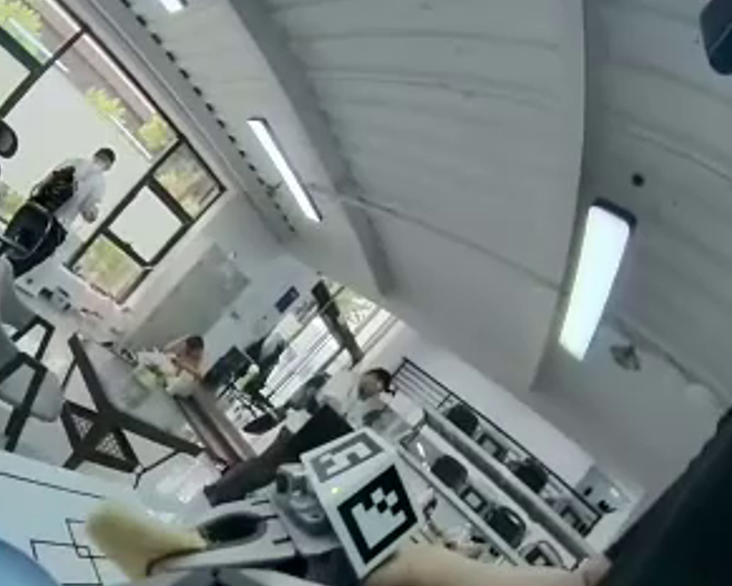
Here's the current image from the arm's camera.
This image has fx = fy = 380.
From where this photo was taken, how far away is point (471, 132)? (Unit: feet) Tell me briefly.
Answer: The camera is separated from point (471, 132) by 7.7 ft.
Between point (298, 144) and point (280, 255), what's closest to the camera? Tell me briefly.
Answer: Of the two, point (298, 144) and point (280, 255), the one nearest the camera is point (298, 144).
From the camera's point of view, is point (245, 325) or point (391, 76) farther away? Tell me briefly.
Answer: Of point (391, 76) and point (245, 325), the one farther from the camera is point (245, 325).
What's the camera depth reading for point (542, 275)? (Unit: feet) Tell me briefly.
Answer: From the viewpoint of this photo, point (542, 275) is 9.3 ft away.
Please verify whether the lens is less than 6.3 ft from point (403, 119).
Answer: nope
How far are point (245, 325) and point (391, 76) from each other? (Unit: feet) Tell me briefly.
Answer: The real-world distance between point (245, 325) and point (391, 76) is approximately 11.2 ft.
